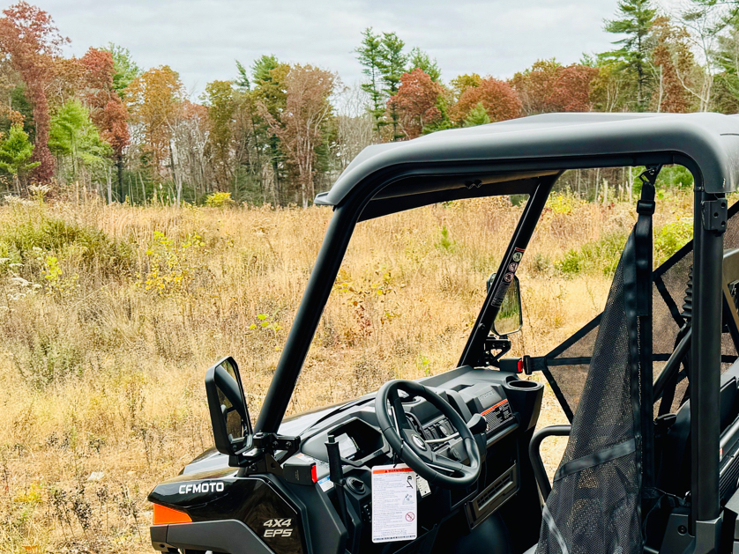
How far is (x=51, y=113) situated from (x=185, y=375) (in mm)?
40792

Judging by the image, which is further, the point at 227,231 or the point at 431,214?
the point at 227,231

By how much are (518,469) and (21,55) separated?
148 ft

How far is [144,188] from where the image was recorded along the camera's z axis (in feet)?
130

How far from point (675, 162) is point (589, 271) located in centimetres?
854

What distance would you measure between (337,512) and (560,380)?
2.37ft

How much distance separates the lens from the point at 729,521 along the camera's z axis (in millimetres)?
2327

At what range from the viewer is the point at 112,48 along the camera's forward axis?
5791 cm

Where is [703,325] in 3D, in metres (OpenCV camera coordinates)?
(0.71, 0.10, 2.26)

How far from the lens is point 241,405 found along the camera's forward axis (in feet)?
9.20

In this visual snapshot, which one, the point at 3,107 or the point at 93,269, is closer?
the point at 93,269

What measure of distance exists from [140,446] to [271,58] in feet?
135

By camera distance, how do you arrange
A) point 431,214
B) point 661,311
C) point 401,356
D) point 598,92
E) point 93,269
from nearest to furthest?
point 661,311
point 431,214
point 401,356
point 93,269
point 598,92

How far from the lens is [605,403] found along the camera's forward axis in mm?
2345

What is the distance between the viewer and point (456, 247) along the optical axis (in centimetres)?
935

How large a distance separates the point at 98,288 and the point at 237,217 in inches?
162

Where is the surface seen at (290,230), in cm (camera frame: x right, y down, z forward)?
(-97, -56, 1408)

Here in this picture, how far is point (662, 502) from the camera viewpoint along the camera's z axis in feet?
8.20

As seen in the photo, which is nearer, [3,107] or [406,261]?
[406,261]

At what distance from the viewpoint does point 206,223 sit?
45.8 ft

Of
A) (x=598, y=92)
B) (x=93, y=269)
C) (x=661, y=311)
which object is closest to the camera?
(x=661, y=311)

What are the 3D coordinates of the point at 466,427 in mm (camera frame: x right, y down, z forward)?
(288, 449, 3201)

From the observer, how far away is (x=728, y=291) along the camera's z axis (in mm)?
2544
